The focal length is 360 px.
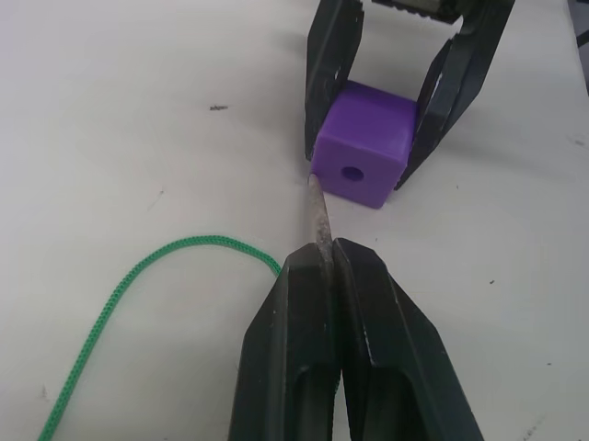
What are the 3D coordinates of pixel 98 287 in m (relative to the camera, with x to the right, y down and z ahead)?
(-0.063, 0.022, 0.116)

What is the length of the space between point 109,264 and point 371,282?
9.1 cm

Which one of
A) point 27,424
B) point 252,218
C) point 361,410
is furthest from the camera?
point 252,218

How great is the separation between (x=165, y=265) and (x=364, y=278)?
0.076 m

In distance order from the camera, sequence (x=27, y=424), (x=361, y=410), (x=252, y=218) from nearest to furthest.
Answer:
(x=361, y=410) → (x=27, y=424) → (x=252, y=218)

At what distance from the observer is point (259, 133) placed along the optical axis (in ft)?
0.515

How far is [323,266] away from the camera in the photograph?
0.255ft

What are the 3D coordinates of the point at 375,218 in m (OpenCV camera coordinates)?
(0.031, -0.001, 0.140)

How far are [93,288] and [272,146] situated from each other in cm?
8.5

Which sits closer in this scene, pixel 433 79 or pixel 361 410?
pixel 361 410

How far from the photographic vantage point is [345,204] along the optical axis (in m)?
0.142

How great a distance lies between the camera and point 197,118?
16.0cm

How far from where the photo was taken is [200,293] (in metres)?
0.118

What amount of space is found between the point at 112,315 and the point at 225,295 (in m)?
0.035

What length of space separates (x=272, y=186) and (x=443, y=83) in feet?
0.228

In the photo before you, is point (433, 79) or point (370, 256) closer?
point (370, 256)

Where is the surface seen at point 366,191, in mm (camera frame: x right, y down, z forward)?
(27, -10, 135)

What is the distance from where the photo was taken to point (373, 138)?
0.124 meters

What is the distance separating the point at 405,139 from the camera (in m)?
0.124

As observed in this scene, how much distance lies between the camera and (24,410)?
97 millimetres

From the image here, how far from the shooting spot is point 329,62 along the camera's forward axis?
0.127 metres

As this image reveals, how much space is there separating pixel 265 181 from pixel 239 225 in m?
0.022
